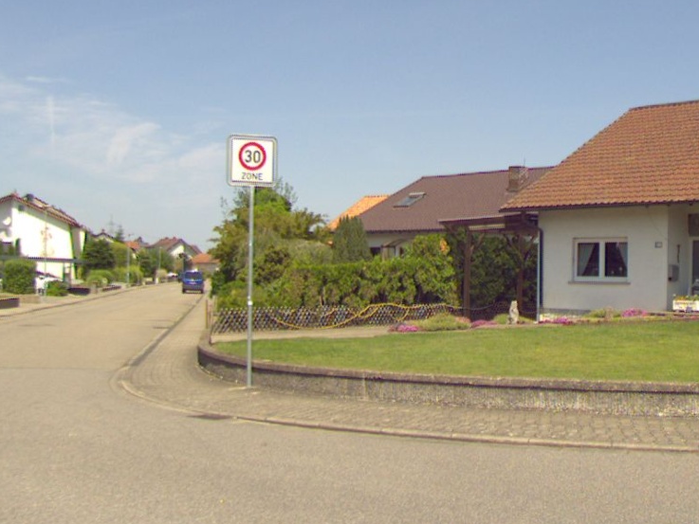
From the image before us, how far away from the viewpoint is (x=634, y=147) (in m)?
30.2

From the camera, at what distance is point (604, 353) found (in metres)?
16.8

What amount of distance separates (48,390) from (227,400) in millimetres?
2782

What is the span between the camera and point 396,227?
47.3 meters

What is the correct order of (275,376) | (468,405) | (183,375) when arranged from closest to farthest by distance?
(468,405) < (275,376) < (183,375)

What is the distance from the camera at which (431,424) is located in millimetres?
9569

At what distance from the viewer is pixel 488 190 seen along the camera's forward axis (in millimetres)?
47858

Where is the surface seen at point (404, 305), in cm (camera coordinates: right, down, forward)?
(188, 138, 3094)

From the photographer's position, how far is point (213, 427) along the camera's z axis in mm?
9800

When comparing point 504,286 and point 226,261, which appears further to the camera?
point 226,261

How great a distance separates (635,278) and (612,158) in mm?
4789

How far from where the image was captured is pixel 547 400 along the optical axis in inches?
399

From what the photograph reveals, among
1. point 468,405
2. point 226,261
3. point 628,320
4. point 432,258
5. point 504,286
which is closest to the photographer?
point 468,405

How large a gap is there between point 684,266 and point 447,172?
28.0 m

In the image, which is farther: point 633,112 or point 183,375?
point 633,112

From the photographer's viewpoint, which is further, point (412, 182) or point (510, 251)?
point (412, 182)

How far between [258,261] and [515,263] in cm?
1294

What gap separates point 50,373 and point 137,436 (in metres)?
6.53

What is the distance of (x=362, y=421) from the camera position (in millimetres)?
9926

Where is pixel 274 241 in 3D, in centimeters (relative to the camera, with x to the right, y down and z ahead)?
(-361, -101, 4758)

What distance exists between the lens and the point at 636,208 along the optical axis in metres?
27.0

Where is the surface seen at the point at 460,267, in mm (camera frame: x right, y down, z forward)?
(3931, 208, 32633)

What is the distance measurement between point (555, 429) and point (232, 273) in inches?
1553
